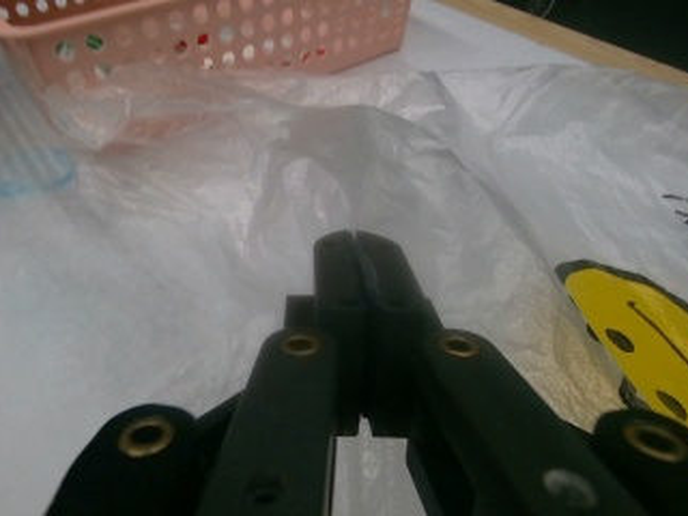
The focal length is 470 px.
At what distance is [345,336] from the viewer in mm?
81

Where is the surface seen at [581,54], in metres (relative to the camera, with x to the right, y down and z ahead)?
(0.210, -0.180, 0.426)

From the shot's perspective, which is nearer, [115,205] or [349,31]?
[115,205]

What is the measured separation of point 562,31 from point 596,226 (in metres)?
0.301

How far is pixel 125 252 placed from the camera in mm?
224

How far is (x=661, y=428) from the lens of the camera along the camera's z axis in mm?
60

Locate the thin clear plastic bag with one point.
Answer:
(463, 170)

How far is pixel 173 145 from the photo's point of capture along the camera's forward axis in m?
0.268

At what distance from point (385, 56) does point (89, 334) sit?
0.993 feet

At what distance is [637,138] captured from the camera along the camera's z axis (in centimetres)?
29.2

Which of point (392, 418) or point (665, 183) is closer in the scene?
point (392, 418)

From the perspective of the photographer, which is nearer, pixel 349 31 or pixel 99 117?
pixel 99 117

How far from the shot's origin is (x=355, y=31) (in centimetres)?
33.7

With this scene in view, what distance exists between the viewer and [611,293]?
0.222 meters

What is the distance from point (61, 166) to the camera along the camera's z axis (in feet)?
0.863

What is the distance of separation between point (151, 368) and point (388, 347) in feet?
0.451

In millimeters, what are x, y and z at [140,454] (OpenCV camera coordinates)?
(-24, 23, 54)

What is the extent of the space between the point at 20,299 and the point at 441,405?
210mm
